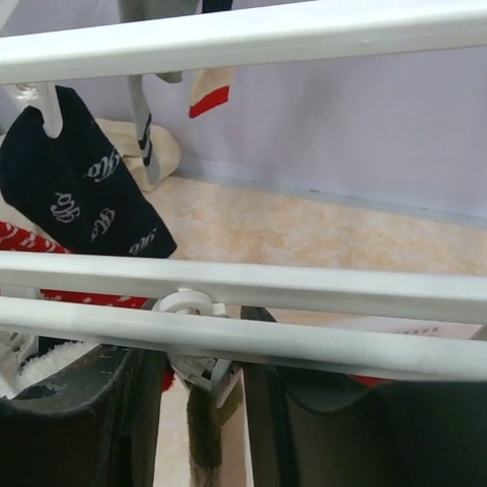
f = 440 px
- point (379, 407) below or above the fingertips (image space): below
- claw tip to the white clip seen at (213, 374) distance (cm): 3.4
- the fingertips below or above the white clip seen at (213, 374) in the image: above
